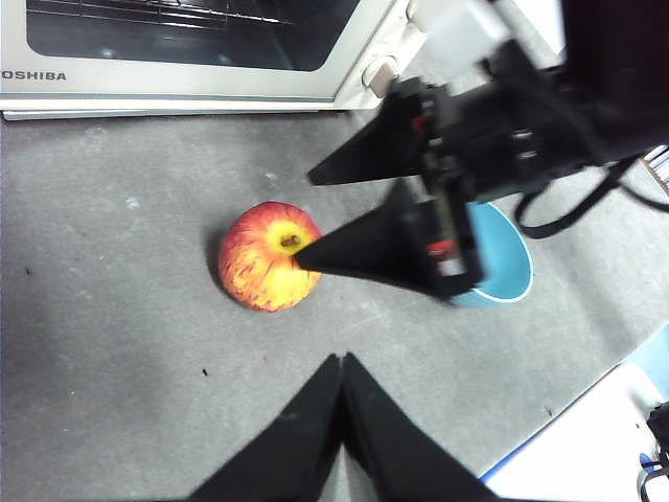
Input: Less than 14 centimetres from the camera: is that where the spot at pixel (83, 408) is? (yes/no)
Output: No.
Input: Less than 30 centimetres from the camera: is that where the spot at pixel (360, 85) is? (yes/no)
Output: No.
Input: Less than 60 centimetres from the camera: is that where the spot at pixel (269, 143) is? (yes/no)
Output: Yes.
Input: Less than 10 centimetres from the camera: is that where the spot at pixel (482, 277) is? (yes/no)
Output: No.
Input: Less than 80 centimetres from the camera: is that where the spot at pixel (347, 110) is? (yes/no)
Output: Yes.
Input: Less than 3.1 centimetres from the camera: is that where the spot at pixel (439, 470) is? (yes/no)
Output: No.
